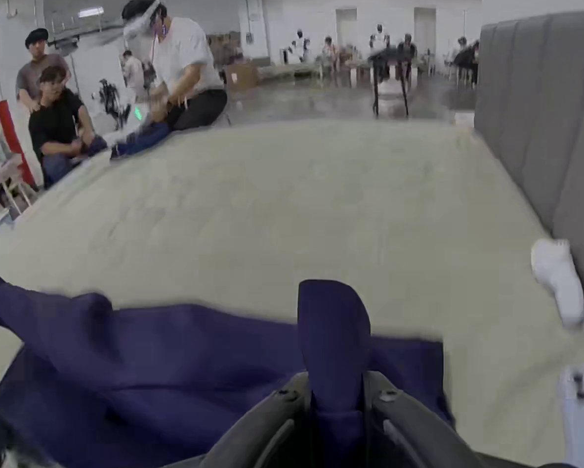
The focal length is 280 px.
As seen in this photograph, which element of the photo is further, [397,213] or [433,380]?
[397,213]

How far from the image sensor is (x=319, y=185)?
55.6 cm

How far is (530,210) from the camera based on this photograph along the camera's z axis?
389 millimetres

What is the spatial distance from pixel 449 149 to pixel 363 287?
548 mm

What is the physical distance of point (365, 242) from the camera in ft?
1.280

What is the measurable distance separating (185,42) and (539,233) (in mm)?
1652

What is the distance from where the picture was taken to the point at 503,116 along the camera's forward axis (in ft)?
1.674

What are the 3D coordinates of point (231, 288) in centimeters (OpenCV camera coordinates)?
(-8.0, 6.9, 36.2)

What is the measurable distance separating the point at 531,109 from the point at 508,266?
0.336m

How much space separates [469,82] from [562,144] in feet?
23.309

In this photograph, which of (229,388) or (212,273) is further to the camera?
(212,273)

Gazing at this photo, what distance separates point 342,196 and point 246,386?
14.53 inches

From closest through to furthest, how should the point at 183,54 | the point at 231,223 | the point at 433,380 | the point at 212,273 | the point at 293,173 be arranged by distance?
the point at 433,380, the point at 212,273, the point at 231,223, the point at 293,173, the point at 183,54

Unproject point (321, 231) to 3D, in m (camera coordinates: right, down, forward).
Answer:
(0.045, -0.004, 0.429)

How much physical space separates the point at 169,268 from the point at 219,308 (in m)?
0.136

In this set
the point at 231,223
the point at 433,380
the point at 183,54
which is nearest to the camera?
the point at 433,380

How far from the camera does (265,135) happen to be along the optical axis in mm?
916

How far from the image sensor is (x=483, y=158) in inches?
23.02

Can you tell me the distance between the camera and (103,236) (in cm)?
55.6

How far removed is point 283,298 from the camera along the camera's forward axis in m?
0.333

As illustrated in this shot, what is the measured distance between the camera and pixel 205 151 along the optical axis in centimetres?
88.8

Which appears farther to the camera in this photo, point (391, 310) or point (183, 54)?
point (183, 54)

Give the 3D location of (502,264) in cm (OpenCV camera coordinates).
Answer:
(28.4, 3.8, 30.7)
